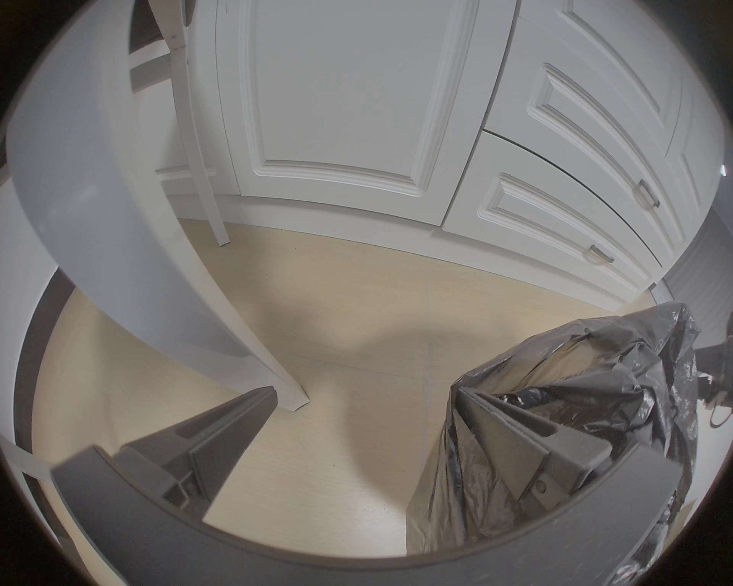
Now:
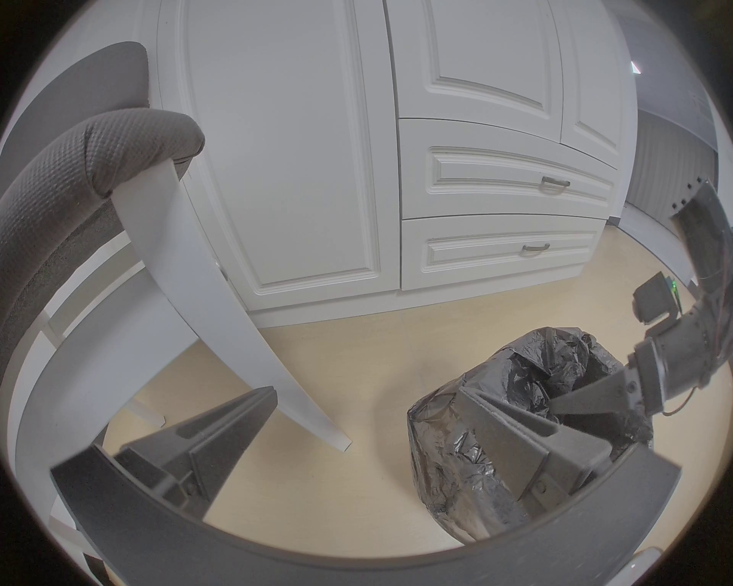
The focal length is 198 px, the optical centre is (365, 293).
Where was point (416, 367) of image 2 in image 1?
[427, 332]
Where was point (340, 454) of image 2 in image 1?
[287, 412]
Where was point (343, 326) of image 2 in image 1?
[351, 250]
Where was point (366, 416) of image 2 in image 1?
[340, 373]
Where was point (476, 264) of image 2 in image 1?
[539, 238]
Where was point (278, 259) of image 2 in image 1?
[296, 128]
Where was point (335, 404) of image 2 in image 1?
[305, 342]
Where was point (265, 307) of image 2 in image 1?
[262, 195]
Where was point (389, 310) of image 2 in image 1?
[414, 252]
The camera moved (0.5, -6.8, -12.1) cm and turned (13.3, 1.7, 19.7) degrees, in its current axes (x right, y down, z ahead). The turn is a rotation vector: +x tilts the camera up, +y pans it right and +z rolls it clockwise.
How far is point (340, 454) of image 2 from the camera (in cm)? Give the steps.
In image 1: (287, 412)
Lens distortion: too large to triangulate
Depth: about 29.1 cm
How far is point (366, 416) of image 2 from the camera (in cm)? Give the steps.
In image 1: (340, 373)
Lens distortion: too large to triangulate
Depth: about 34.4 cm
